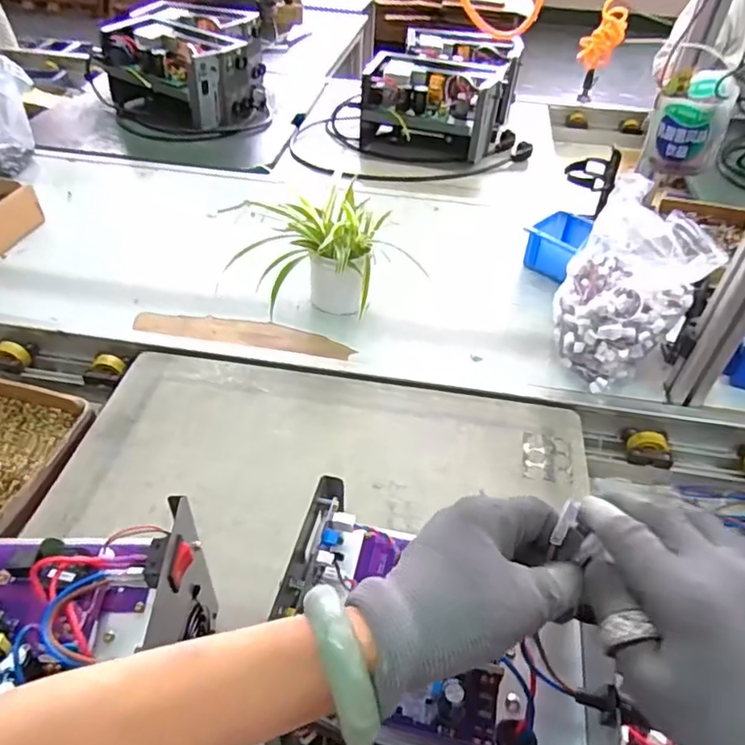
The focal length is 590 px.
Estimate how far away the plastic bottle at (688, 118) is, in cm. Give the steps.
Edge pixels: (704, 69), (670, 178)
True size ≈ 10.2 cm
Apparent size = √((704 − 670)² + (178 − 69)²) = 114 px
Distance = focal length × true size / apparent size = 590 × 10.2 / 114 = 52.8 cm
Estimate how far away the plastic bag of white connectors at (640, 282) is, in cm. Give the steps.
Edge pixels: (683, 214), (570, 367)
True size ≈ 24.7 cm
Apparent size = √((683 − 570)² + (367 − 214)²) = 190 px
Distance = focal length × true size / apparent size = 590 × 24.7 / 190 = 76.7 cm
